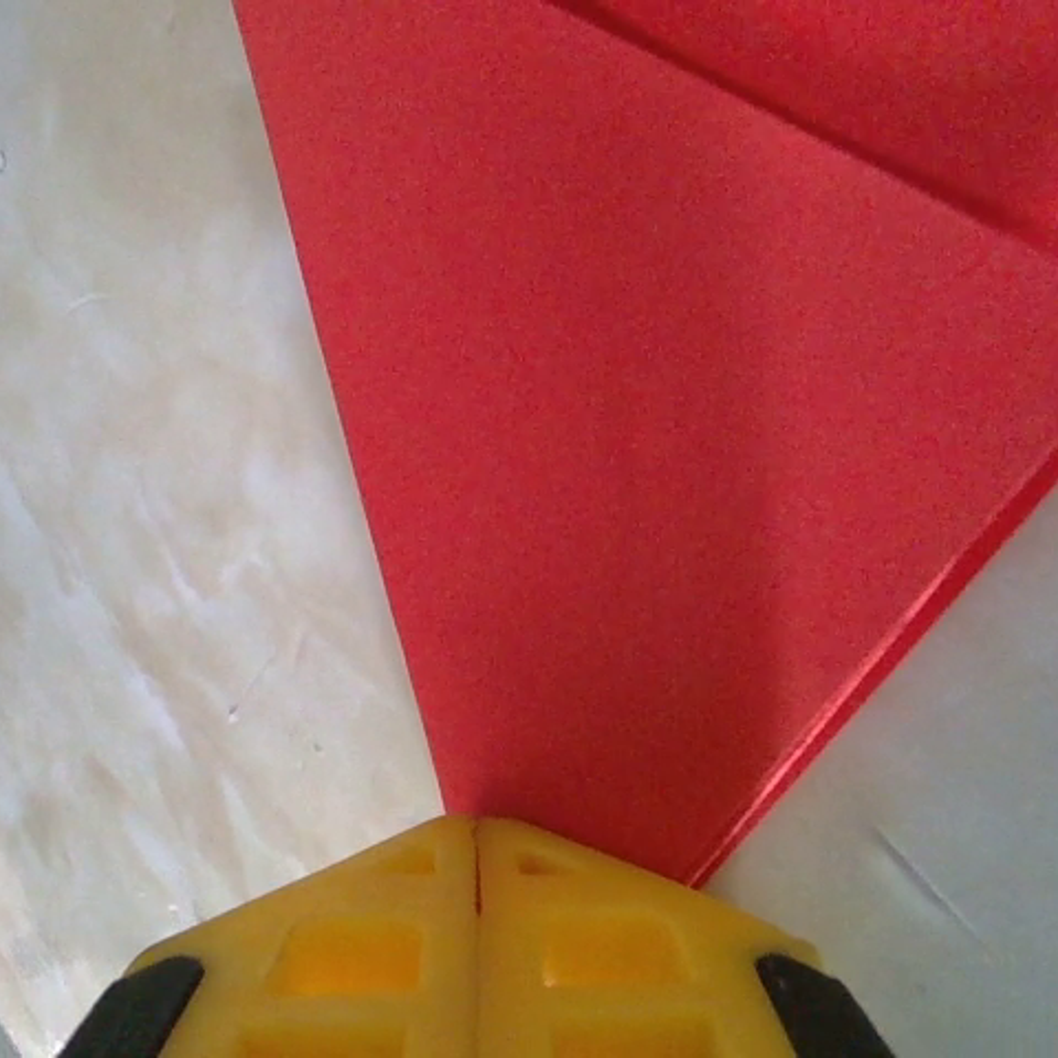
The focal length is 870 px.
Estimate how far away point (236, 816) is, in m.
0.122
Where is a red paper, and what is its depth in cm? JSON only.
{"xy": [695, 395], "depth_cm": 7.1}
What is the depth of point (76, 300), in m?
0.127
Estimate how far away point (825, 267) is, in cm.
6.3
